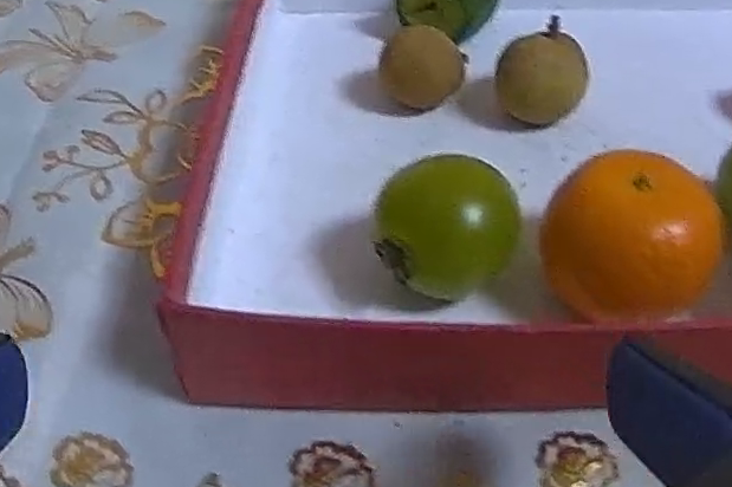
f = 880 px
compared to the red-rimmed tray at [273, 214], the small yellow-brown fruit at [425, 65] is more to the right in this shot.
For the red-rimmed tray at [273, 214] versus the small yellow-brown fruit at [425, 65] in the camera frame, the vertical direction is down.
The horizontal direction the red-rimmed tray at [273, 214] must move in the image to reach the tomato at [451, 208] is right.
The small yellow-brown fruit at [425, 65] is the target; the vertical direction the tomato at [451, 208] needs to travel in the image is up.
